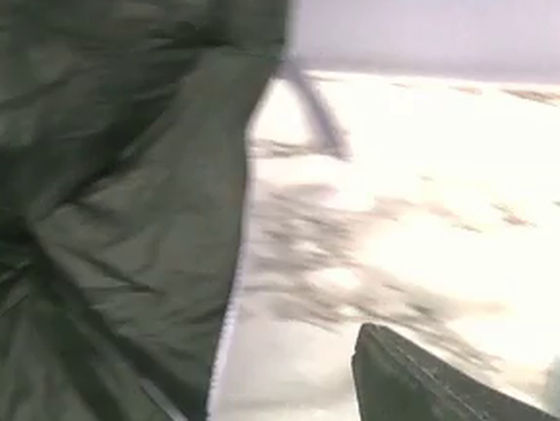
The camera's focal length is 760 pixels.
How far is point (520, 264) from where the picture was taken? 21.8 inches.
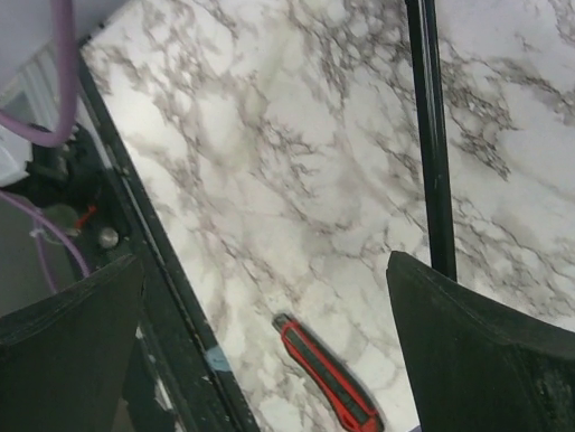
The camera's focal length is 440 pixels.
How far is point (154, 93) from where the picture was taken? 25.3 inches.
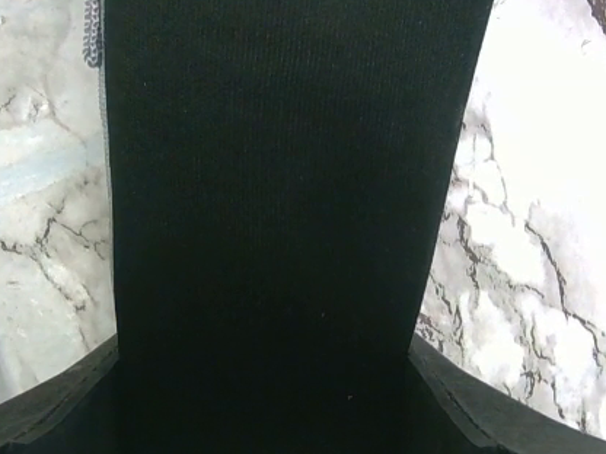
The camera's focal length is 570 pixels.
How far is point (241, 63) from where the picture was taken? 3.8 inches.
